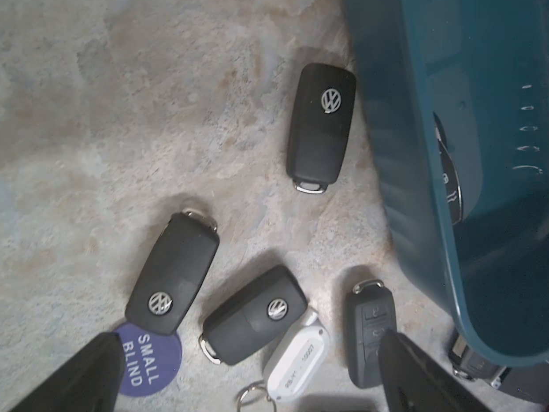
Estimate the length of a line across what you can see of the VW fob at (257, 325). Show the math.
Physical size ≈ 3.5 cm
Opposite edges: (234, 294), (270, 342)
Size in pixels = √((270 - 234)² + (342 - 294)²) = 60 px
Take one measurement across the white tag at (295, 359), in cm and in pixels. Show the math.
Physical size ≈ 5.6 cm
Opposite edges: (270, 399), (320, 321)
Size in pixels = √((320 - 270)² + (399 - 321)²) = 93 px
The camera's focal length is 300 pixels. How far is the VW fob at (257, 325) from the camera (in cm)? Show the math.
Depth = focal length × physical size / size in pixels = 300 × 3.5 / 60 = 17.5 cm
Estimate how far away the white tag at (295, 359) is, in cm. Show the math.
Depth = focal length × physical size / size in pixels = 300 × 5.6 / 93 = 18.1 cm
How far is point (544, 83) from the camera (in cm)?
20.6
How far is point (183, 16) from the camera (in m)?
0.158
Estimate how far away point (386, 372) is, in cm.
9.0
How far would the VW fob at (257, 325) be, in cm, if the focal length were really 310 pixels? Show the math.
Depth = focal length × physical size / size in pixels = 310 × 3.5 / 60 = 18.1 cm
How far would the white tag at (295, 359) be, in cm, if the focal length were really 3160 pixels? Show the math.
Depth = focal length × physical size / size in pixels = 3160 × 5.6 / 93 = 190.3 cm
